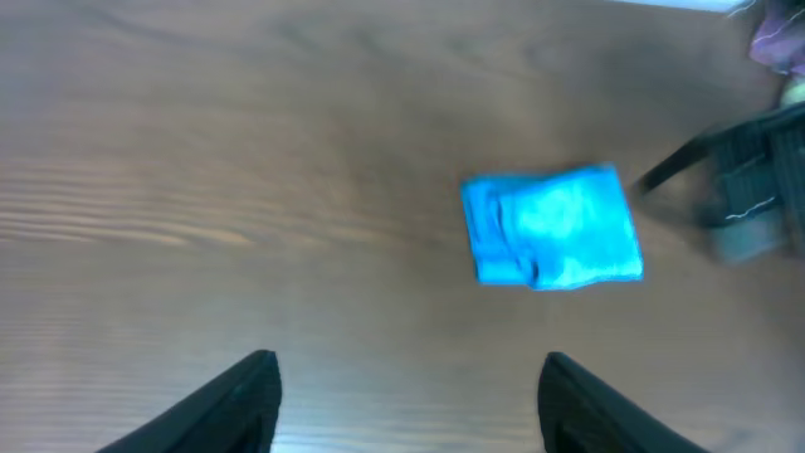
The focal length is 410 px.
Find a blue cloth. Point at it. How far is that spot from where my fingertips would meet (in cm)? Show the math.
Where the fingertips would meet: at (402, 371), depth ≈ 9.5 cm
Blue cloth: at (549, 222), depth ≈ 39.4 cm
Ahead = object depth - fingertip depth = 39.4 - 9.5 = 29.9 cm
Right of the fingertips ≈ 13.8 cm
Down from the fingertips ≈ -3.9 cm
Straight-line distance = √(ahead² + right² + down²) = √(29.9² + 13.8² + (-3.9)²) = 33.2 cm
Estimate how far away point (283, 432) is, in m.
0.340
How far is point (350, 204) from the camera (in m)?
0.404
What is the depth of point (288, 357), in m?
0.357
